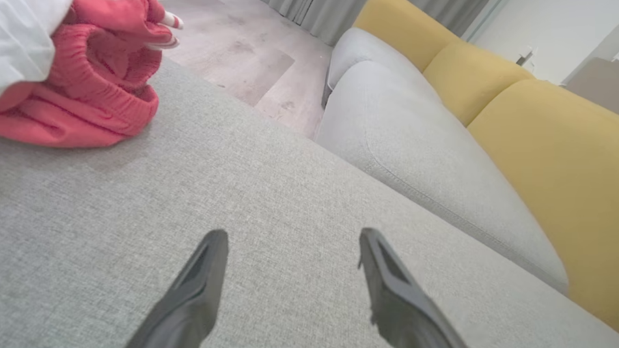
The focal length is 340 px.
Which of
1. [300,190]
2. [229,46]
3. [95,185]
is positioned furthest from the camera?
[229,46]

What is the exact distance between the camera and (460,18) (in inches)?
130.93

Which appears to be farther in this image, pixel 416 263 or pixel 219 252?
pixel 416 263

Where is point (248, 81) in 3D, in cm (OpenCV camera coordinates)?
(-27.2, -40.8, 153.4)

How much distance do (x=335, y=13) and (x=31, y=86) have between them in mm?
3561

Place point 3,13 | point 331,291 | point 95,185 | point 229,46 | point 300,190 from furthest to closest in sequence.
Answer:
point 229,46 > point 300,190 > point 331,291 > point 95,185 > point 3,13

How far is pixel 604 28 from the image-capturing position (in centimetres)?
168.2

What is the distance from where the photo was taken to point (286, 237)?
0.23 m

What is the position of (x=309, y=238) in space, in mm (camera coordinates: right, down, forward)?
(0, 47, 240)

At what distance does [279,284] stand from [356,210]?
0.447 feet

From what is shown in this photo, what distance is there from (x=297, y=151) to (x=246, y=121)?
59mm

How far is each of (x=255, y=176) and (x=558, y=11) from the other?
8.451 ft

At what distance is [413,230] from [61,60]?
1.030 feet

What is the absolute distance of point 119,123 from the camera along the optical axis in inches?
8.06

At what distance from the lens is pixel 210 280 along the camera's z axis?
0.274 ft

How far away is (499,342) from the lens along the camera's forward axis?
26.1 cm

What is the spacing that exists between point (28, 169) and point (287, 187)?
0.17m

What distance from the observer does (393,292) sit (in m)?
0.08

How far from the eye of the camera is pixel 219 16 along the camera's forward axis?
2.12 m

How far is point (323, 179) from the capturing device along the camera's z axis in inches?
12.95

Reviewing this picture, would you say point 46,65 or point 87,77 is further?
point 87,77

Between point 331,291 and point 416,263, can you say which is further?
point 416,263

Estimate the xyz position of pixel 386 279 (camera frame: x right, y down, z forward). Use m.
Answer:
(0.019, 0.026, 0.081)
